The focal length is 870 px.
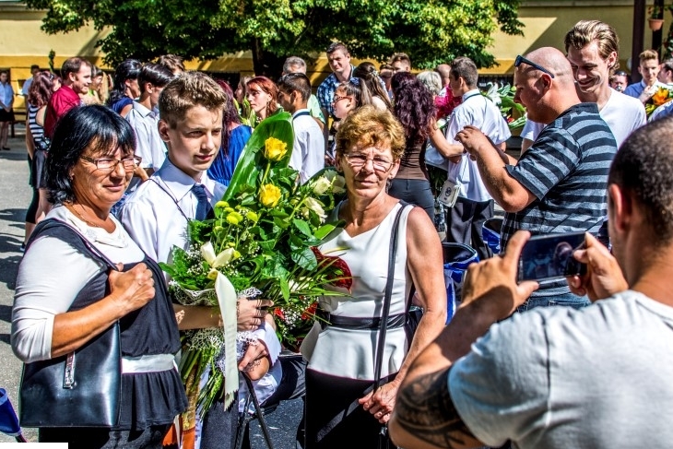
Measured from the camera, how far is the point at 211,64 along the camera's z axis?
26.8 metres

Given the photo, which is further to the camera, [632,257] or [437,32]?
[437,32]

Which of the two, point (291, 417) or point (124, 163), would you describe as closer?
point (124, 163)

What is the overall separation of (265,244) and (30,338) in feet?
3.05

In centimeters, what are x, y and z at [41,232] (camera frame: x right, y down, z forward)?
(-95, 3, 283)

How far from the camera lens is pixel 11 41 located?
2905 centimetres

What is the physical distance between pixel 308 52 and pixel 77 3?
586 cm

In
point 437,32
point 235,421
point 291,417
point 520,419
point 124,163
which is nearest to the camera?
point 520,419

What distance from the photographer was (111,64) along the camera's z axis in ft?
78.4

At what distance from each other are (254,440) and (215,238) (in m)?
2.21

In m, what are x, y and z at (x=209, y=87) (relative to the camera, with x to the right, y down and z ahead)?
(-0.52, -0.56, 3.56)

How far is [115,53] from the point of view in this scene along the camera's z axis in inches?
888

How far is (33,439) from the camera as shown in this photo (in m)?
5.06

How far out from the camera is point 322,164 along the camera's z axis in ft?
24.2

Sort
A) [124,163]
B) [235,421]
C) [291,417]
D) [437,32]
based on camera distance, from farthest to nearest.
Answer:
[437,32]
[291,417]
[235,421]
[124,163]

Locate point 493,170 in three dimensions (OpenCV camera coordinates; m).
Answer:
(0.68, -0.24, 3.78)

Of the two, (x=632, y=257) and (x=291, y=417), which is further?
(x=291, y=417)

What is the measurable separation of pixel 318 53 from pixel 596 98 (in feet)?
61.2

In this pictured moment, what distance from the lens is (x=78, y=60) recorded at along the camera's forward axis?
9.05 metres

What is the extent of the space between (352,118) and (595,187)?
109 cm

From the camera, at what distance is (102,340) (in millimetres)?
2790

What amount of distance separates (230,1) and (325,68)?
6.44m

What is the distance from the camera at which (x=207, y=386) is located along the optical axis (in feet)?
11.5
